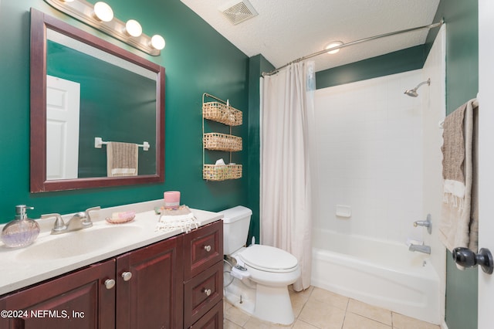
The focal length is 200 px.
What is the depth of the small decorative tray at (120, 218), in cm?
108.7
